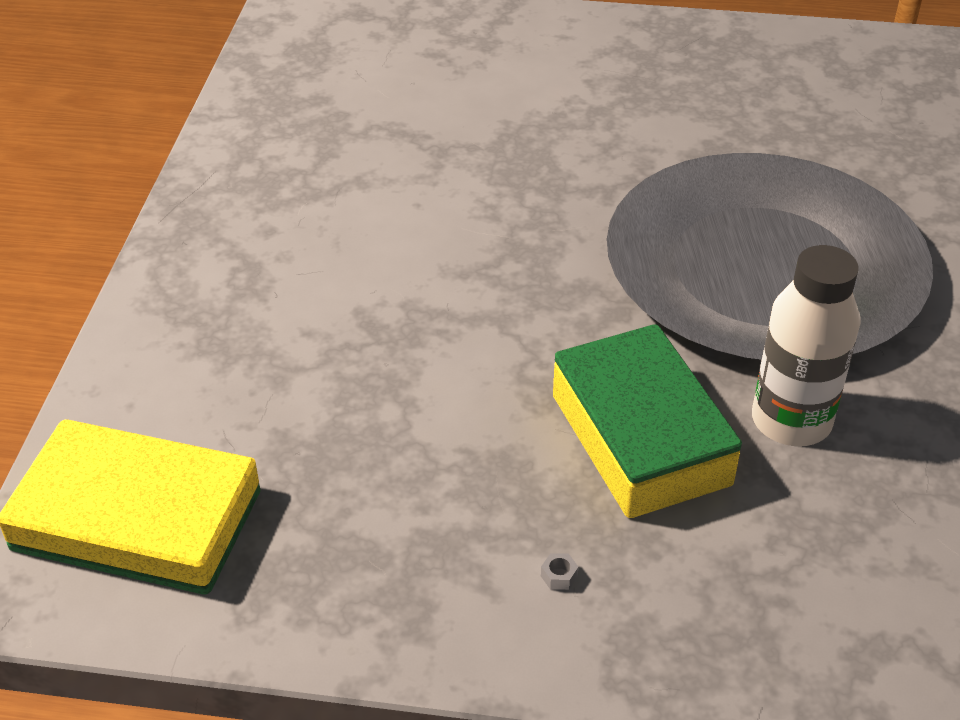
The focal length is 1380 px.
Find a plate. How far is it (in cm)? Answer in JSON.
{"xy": [749, 241], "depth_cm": 86.6}
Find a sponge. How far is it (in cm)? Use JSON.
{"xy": [132, 506], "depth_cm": 68.6}
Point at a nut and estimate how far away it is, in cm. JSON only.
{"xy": [559, 579], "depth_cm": 67.5}
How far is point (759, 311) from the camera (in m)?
0.820
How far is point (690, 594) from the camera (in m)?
0.679
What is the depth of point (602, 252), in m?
0.865
